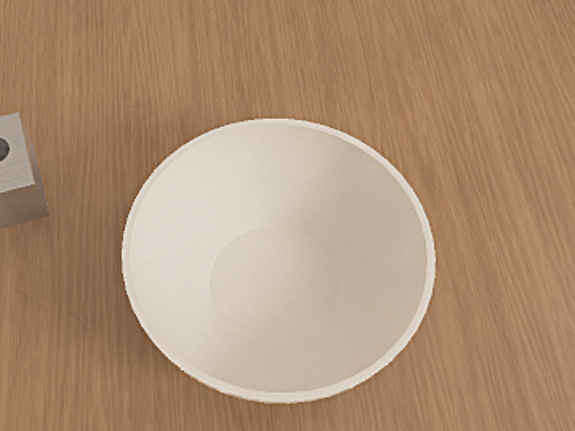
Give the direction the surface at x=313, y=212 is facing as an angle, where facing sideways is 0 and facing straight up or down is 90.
roughly 53 degrees
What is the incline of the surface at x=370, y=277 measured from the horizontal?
roughly 39 degrees
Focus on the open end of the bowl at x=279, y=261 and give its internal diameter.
roughly 12.8 cm
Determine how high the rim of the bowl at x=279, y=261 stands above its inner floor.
roughly 4.1 cm
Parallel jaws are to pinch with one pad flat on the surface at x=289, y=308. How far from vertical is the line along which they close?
roughly 0 degrees
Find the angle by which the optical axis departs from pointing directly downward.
roughly 29 degrees
